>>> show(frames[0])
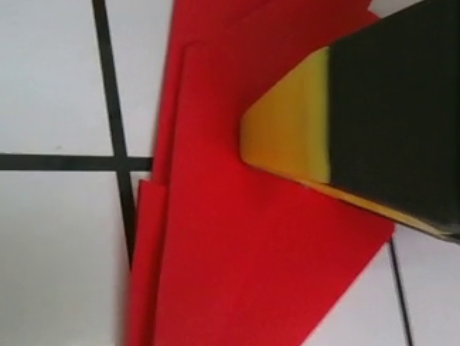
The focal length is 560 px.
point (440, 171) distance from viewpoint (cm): 12.9
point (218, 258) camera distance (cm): 15.6
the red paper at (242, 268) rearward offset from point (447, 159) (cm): 3.1
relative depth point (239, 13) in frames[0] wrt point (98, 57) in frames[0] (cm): 3.1
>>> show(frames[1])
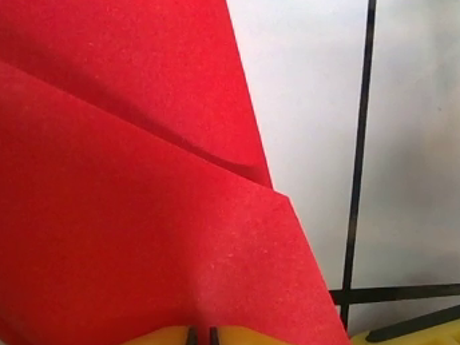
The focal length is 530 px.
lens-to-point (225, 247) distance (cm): 9.5
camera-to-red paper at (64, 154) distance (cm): 7.5
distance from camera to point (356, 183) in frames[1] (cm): 13.9
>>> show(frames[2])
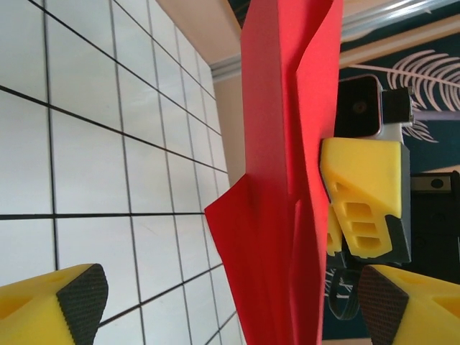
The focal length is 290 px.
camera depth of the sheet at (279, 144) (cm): 10.7
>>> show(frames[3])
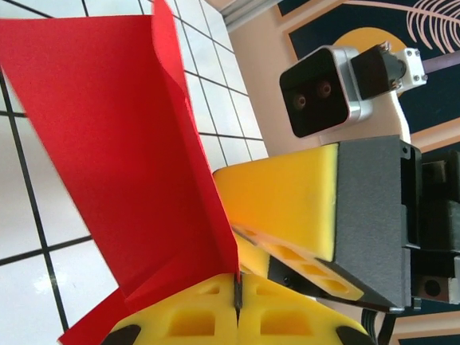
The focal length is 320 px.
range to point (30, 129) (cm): 23.4
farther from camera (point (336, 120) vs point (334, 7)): point (334, 7)
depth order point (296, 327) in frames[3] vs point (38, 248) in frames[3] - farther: point (38, 248) in frames[3]
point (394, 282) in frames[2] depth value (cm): 7.6
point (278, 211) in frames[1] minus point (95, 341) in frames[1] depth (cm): 2.4
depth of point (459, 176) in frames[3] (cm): 12.2
